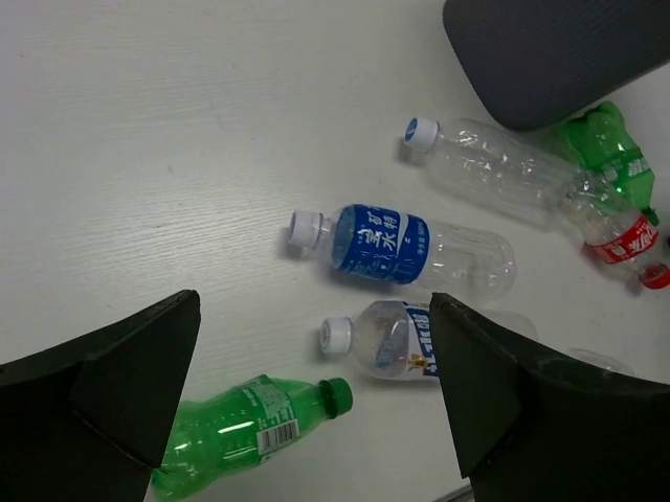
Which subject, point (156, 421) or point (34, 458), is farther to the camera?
point (156, 421)

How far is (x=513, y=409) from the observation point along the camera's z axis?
8.1cm

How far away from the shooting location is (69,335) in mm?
305

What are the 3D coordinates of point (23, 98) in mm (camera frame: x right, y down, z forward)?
(-243, -125, 326)

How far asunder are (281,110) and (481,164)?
0.206 m

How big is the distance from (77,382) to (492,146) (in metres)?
0.400

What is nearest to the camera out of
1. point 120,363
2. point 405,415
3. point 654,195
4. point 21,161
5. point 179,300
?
point 120,363

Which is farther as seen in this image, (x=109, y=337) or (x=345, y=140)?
(x=345, y=140)

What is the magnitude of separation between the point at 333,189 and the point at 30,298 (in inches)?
10.39

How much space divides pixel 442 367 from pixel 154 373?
0.087 meters

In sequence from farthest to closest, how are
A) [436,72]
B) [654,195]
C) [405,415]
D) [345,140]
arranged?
[654,195]
[436,72]
[345,140]
[405,415]

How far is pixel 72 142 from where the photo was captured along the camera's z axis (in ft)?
1.088

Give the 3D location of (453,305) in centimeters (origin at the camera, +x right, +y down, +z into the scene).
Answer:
(3.8, 1.5, 12.5)

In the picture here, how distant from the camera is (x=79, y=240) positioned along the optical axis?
319mm

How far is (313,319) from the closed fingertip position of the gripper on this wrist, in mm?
223

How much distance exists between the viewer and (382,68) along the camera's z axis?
44.6 cm

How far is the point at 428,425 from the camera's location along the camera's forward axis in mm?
385

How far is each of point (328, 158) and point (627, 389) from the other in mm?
363

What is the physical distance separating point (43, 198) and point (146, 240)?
0.082 m

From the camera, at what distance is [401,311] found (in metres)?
0.330

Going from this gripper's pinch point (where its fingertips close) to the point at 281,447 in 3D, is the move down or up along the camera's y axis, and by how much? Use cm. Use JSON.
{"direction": "down", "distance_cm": 11.9}

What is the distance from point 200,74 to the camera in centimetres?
37.7

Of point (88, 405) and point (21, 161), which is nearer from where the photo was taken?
point (88, 405)

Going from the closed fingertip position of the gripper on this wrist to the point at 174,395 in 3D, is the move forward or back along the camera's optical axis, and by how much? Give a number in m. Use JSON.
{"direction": "back", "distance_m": 0.023}

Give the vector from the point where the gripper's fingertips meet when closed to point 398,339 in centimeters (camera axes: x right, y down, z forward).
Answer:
(6.1, 4.9, 17.3)

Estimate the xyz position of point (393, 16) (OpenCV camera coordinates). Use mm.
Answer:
(75, -273, 465)

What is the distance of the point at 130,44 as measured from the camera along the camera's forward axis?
36.2 centimetres
